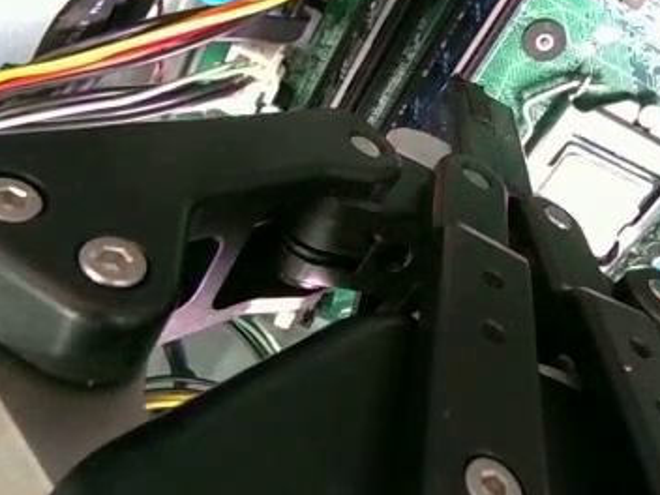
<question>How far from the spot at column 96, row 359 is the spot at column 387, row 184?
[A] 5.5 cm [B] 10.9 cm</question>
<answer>A</answer>
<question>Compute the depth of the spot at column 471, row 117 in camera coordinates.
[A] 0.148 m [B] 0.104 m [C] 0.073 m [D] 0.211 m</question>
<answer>A</answer>
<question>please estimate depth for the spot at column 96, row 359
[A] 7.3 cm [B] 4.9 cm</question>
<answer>A</answer>
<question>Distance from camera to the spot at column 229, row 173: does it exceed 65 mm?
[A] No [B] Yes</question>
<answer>B</answer>
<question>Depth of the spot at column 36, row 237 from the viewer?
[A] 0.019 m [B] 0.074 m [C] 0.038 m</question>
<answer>B</answer>
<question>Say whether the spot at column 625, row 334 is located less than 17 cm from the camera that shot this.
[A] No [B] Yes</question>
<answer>B</answer>
